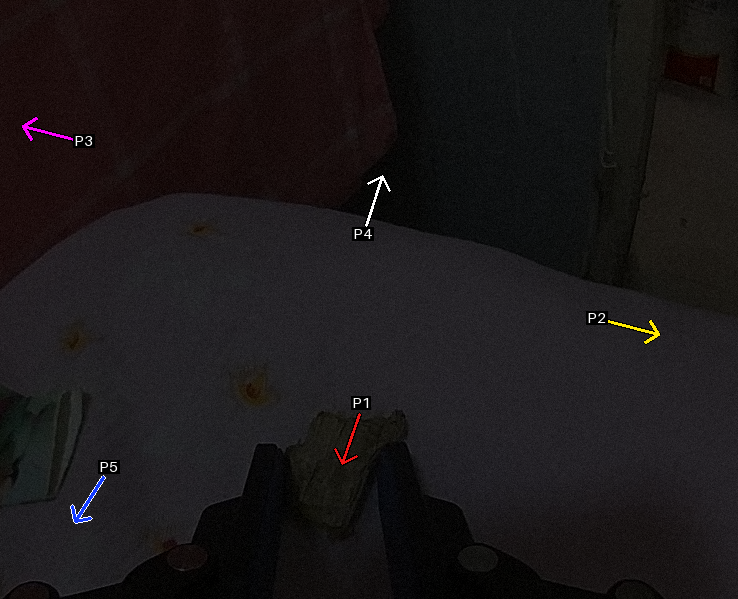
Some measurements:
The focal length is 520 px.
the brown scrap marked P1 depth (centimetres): 11.5
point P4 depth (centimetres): 68.6
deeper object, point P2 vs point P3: point P3
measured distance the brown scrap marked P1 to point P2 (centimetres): 9.2
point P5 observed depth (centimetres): 11.2
